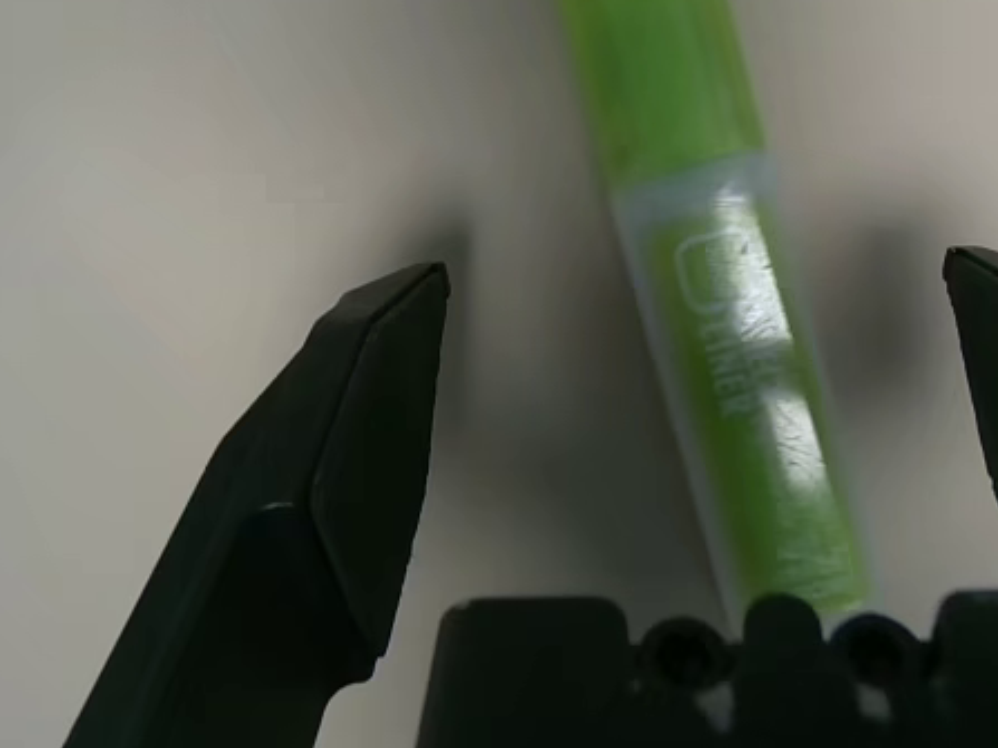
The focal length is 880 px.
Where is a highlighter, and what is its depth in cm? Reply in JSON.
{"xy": [713, 322], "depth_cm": 13.5}
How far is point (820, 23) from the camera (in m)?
0.137
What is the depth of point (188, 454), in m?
0.141
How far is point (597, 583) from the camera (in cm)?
14.2
